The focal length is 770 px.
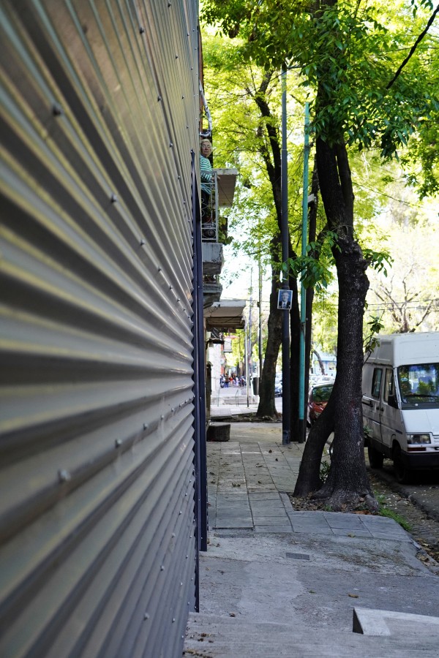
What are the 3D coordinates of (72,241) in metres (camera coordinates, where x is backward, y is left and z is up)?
(-1.29, 0.25, 0.15)

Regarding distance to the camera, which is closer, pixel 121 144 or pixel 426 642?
pixel 121 144

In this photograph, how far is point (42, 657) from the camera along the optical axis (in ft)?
3.57

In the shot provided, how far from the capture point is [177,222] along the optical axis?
3.77 meters

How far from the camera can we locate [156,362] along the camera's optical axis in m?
2.56

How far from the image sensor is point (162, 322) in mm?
2852

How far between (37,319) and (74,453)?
31cm

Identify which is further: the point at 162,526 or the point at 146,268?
the point at 162,526

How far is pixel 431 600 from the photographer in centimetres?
669

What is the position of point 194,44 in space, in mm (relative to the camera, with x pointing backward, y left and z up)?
(-5727, 188, 2115)

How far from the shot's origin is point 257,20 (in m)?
12.5

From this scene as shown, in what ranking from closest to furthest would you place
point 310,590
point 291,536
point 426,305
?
point 310,590, point 291,536, point 426,305

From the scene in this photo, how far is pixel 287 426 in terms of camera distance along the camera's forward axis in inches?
734

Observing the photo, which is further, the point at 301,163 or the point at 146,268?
the point at 301,163

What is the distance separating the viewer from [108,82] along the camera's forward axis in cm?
165

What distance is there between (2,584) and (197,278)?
5080 millimetres

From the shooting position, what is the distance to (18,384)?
3.29 feet

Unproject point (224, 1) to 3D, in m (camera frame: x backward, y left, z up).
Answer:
(-13.16, -0.08, 5.61)

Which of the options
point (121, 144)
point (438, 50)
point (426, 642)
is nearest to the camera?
point (121, 144)

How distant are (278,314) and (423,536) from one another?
15.9m

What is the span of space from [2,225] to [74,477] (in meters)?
0.51

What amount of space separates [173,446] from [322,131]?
8.25 meters

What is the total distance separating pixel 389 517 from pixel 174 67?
7.86 metres
